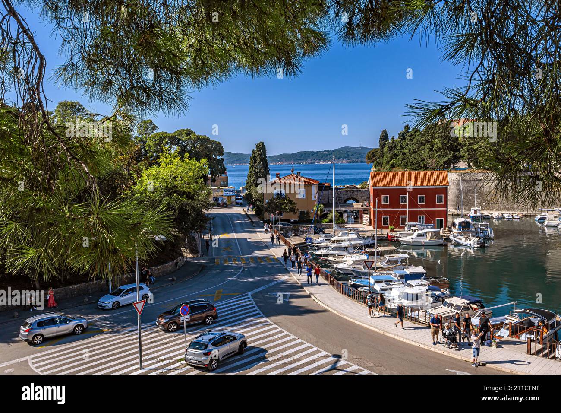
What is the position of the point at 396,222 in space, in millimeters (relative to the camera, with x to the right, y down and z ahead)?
(18091, 2527, 59594)

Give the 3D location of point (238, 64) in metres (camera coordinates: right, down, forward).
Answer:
(-0.60, -2.06, 5.52)

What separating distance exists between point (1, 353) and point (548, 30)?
852 inches

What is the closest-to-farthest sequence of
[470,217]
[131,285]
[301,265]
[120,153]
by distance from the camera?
[120,153]
[131,285]
[301,265]
[470,217]

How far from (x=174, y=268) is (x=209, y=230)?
24.2m

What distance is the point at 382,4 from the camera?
524 centimetres

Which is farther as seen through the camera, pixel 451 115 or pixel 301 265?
pixel 301 265

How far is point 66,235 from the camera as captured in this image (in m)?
2.87

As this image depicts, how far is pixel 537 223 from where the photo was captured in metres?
67.8

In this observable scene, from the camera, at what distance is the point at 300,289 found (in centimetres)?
2831

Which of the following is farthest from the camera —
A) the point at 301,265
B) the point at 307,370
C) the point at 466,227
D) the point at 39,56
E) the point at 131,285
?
the point at 466,227

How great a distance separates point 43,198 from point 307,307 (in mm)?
21919

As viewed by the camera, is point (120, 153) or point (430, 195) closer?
point (120, 153)

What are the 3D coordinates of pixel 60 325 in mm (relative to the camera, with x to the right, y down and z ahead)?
(-11003, 5959, 19062)

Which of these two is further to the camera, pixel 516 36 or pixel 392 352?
pixel 392 352

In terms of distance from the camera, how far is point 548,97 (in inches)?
149

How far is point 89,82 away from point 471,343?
60.2 feet

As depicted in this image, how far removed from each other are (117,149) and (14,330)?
2092 cm

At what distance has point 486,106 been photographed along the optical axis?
407 cm

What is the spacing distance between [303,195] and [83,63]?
5899cm

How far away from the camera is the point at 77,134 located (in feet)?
12.6

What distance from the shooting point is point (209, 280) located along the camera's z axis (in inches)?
1232

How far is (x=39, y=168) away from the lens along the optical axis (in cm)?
325
